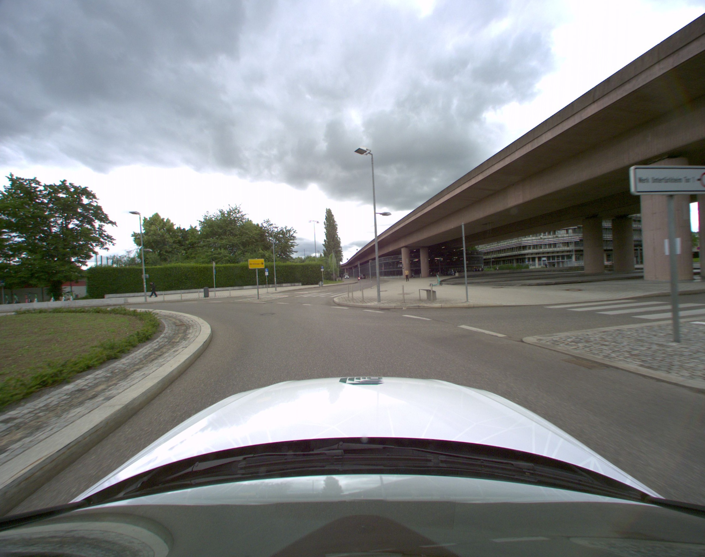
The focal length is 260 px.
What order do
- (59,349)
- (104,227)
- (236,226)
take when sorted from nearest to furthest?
(59,349), (104,227), (236,226)

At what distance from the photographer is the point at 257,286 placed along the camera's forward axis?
136 feet

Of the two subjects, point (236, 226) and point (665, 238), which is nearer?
point (665, 238)

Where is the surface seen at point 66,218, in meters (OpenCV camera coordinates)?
(-34.28, -6.77, 31.12)

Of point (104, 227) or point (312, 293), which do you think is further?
point (104, 227)

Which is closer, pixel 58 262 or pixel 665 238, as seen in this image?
pixel 665 238

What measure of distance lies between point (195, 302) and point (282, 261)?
75.1ft

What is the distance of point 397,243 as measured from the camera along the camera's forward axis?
6913cm

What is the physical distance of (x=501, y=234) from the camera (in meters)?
51.7

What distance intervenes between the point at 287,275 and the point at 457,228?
92.6ft

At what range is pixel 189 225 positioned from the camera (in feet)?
169

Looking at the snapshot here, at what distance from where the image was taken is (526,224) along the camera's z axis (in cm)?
4541

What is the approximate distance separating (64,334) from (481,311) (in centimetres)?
1379

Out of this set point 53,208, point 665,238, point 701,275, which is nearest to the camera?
point 665,238

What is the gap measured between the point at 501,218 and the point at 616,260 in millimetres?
17902

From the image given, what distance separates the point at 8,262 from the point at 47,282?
5.82 metres

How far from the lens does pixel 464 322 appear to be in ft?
26.8

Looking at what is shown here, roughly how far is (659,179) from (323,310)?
12.0 meters

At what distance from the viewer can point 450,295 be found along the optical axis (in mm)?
15347

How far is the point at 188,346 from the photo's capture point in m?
5.86

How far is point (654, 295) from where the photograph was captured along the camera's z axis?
11.7 meters

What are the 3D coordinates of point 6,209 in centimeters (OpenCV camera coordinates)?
(-3571, -682, 2683)

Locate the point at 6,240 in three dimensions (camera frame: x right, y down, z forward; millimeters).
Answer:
(-36988, -3823, 27785)
